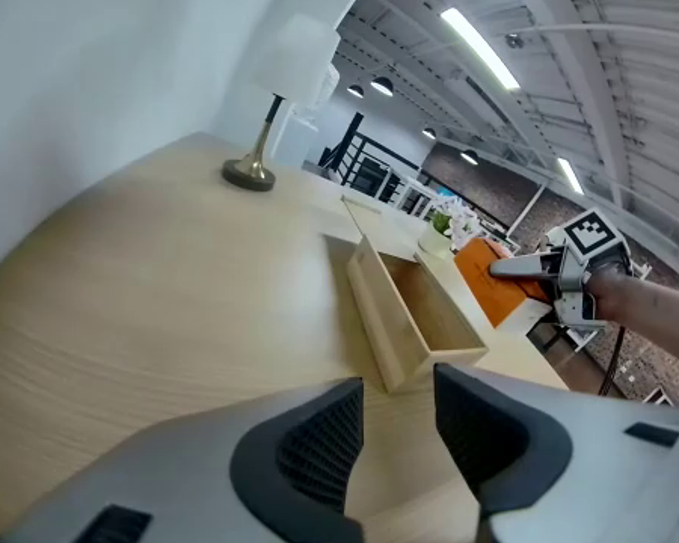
Question: Tell me how far into the scene pixel (304, 252) sits, measured from the camera. Reply in plain English.
Answer: Looking through the camera, pixel (304, 252) is about 40.2 cm away.

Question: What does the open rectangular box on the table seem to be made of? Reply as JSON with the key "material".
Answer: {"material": "wood"}

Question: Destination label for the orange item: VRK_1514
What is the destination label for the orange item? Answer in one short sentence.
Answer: The destination label for the orange item is VRK_1514.

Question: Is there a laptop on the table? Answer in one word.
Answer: No

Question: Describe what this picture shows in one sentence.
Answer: A gripper's camera looks across a light wooden tabletop with a lamp, an open box and a flower pot, while a person's arm with another gripper holds an orange item on the right.

